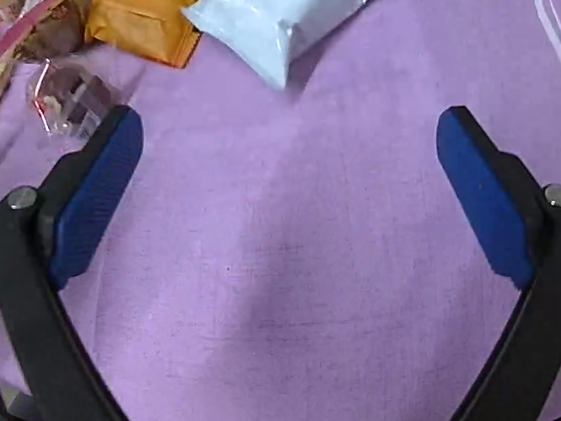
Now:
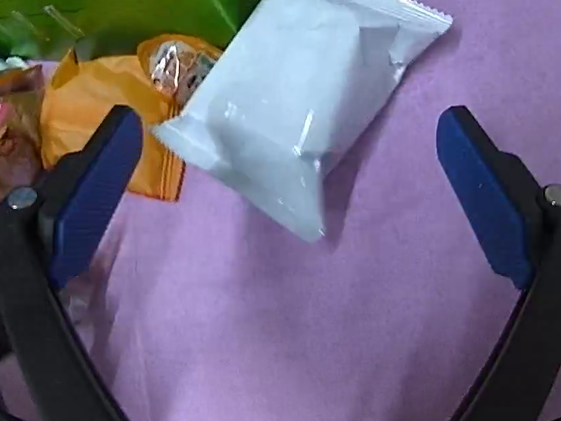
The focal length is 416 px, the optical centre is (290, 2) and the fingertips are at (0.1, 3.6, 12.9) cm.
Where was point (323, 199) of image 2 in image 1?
[289, 60]
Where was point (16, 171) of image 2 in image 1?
[60, 37]
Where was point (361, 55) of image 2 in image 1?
out of view
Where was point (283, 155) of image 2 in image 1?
[267, 26]
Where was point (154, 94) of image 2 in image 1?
out of view
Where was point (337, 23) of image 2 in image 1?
out of view
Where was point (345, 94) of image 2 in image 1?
out of view
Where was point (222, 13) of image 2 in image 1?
out of view
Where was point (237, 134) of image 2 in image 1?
[238, 11]
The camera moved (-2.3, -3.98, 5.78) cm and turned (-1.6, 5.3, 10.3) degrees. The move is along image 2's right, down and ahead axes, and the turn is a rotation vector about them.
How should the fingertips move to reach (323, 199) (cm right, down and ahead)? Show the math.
Match in image 1: (289, 60)
Lens distortion: too large to triangulate
Depth by eye ≈ 11.7 cm
Right of the camera ≈ 1.0 cm
Down from the camera ≈ 6.0 cm
Offset = (right, down, depth) - fingertips = (1.0, 6.0, 11.7) - (0.1, 3.6, 12.9) = (0.9, 2.4, -1.2) cm
Between the fingers? no
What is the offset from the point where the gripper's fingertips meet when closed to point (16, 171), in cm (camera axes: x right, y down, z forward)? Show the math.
Match in image 1: (60, 37)
Lens distortion: too large to triangulate
Depth by eye ≈ 15.8 cm
Right of the camera ≈ -13.4 cm
Down from the camera ≈ 8.3 cm
Offset = (right, down, depth) - fingertips = (-13.4, 8.3, 15.8) - (0.1, 3.6, 12.9) = (-13.5, 4.7, 2.9) cm
Between the fingers? no
